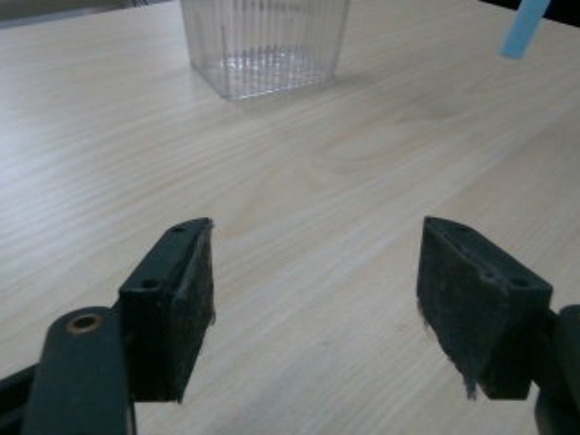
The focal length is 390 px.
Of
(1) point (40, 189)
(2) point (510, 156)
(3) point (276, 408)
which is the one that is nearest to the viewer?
(3) point (276, 408)

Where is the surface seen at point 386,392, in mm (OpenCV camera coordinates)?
(34, 62, 140)

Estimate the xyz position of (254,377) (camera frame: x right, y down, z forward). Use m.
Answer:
(-0.013, 0.057, 0.140)

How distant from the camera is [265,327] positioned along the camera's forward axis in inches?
6.10

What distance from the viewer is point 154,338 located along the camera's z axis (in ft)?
0.224

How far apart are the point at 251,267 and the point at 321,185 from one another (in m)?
0.071

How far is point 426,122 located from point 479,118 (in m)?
0.045

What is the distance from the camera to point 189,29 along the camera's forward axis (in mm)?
303

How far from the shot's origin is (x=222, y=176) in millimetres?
222

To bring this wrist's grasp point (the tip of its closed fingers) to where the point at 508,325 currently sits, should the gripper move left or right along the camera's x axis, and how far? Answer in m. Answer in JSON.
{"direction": "right", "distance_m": 0.029}

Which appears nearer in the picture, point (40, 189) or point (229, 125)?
point (40, 189)

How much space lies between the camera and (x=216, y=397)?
13.4 centimetres

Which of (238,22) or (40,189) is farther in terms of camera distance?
(238,22)

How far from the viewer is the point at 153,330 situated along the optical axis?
0.068 m

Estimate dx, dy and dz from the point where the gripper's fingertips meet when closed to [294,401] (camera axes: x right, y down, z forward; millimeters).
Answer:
(-7, 56, 21)

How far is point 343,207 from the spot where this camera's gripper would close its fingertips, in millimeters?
101

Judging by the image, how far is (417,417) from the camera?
13.4 cm

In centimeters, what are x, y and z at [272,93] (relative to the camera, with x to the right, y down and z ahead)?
(-1.3, -9.5, 30.2)

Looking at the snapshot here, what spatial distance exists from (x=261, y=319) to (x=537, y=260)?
14.0 cm

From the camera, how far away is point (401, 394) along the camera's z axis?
140mm

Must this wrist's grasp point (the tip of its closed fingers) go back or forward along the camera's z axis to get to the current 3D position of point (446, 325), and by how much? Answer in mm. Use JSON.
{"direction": "back", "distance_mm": 26}

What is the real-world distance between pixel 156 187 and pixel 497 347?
0.183 metres

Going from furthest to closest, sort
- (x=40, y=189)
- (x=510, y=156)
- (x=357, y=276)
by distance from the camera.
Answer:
1. (x=510, y=156)
2. (x=40, y=189)
3. (x=357, y=276)

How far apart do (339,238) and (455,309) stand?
0.367 feet

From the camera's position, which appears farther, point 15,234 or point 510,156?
point 510,156

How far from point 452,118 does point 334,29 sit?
11.0cm

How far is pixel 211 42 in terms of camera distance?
273mm
